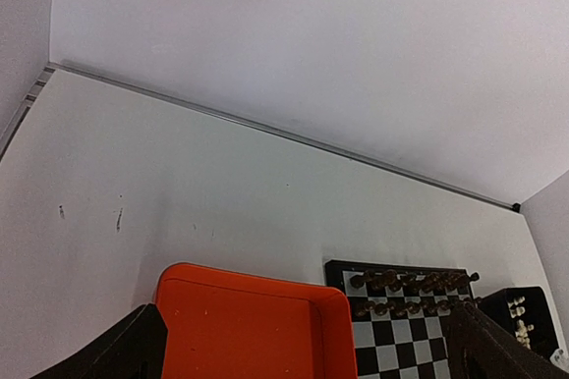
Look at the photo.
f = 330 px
(1) Which way is the orange tray at (250, 335) from the fingertips, left or right, and how far?
Solution: Left by 55 mm.
(2) Lateral shift needed to align the end effector with the board at (400, 350)?
Solution: Right by 117 mm.
(3) Please estimate how far the board at (400, 350) lies ahead of the gripper tips along its pointing axis.
Solution: 158 mm.
(4) How far away from the viewer does the orange tray at (250, 335) sit?
Solution: 298 mm.
